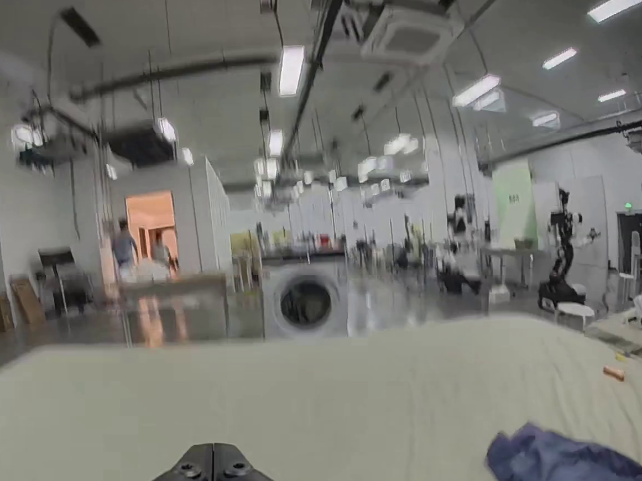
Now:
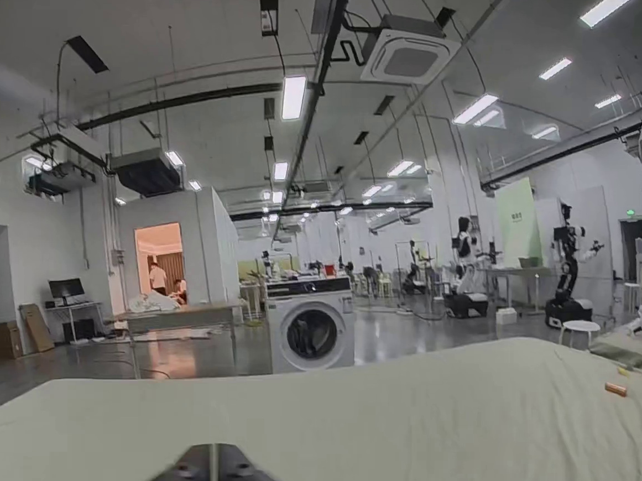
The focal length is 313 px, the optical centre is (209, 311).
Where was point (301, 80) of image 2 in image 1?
[299, 54]
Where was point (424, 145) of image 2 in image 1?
[423, 124]
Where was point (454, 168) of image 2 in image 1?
[452, 148]
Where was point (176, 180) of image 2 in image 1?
[169, 151]
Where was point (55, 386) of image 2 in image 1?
[45, 356]
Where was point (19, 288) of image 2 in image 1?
[9, 261]
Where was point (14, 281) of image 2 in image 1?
[3, 254]
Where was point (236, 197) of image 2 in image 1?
[229, 167]
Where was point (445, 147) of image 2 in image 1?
[444, 126]
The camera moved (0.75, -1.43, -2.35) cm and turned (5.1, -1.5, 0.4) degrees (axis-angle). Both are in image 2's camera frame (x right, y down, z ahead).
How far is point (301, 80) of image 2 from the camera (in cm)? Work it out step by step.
Match in image 1: (299, 54)
Lens distortion: too large to triangulate
Depth by eye ≈ 318.5 cm
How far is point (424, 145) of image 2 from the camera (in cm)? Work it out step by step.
Match in image 1: (423, 124)
Lens distortion: too large to triangulate
Depth by eye ≈ 545.8 cm
